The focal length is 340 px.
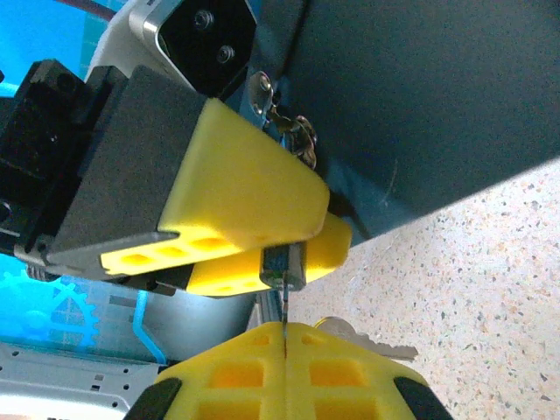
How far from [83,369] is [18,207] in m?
0.33

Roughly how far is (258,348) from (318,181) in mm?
44

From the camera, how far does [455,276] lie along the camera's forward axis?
199mm

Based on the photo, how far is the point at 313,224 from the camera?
3.45 inches

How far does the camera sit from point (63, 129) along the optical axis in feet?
0.35

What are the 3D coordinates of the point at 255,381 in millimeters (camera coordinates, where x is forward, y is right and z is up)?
(72, -6, -35)

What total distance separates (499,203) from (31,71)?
213 millimetres

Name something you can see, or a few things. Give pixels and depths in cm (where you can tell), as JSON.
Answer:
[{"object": "key", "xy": [284, 308]}, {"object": "speckled tabletop", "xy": [490, 290], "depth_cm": 17.3}, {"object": "small metal ring fitting", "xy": [282, 118]}, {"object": "padlock", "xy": [282, 265], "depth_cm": 9.9}, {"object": "dark blue box", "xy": [429, 97]}]

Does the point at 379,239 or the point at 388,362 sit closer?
the point at 388,362

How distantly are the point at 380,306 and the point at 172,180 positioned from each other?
0.758ft

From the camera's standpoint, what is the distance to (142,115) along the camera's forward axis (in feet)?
0.29

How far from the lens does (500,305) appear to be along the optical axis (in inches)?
6.53

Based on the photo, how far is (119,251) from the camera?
8.3 cm

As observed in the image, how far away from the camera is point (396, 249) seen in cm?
26.5

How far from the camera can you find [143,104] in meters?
0.09

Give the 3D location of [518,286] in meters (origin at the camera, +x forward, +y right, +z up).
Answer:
(0.159, 0.111, -0.034)

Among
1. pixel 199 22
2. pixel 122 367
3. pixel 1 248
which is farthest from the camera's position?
pixel 122 367

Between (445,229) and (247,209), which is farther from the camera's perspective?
(445,229)
